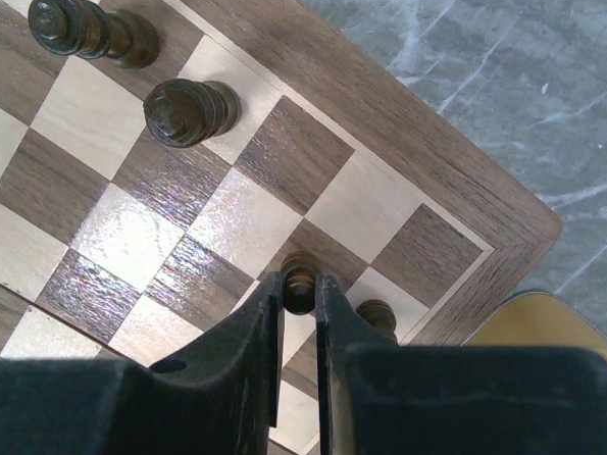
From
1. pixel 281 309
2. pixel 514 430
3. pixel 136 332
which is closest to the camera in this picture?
pixel 514 430

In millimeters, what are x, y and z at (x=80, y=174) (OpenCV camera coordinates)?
(-77, -18, 155)

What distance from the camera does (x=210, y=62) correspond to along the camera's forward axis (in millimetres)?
143

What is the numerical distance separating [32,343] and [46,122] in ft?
0.282

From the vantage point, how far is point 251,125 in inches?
5.88

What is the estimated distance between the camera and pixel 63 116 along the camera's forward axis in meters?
0.149

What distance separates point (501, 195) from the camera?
156mm

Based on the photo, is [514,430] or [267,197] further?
[267,197]

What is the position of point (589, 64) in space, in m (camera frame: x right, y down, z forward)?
(0.110, -0.063, 0.165)

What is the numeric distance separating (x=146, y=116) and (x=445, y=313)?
12.9cm

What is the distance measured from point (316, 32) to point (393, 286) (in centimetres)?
9.3

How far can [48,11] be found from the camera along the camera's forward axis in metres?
0.097

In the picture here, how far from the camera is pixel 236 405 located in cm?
6.2

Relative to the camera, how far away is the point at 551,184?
18.0cm

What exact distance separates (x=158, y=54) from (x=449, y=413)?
0.142 metres

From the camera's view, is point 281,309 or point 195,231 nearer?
point 281,309

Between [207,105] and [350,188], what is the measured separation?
6.6 centimetres

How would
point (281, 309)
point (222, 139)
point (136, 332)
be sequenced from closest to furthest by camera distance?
point (281, 309), point (222, 139), point (136, 332)

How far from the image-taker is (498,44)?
163 millimetres

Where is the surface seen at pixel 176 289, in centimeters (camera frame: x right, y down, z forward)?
(-4.7, 2.3, 16.8)

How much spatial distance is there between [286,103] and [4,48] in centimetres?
9.0

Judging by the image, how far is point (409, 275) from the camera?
0.166 metres

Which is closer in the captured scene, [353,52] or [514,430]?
[514,430]
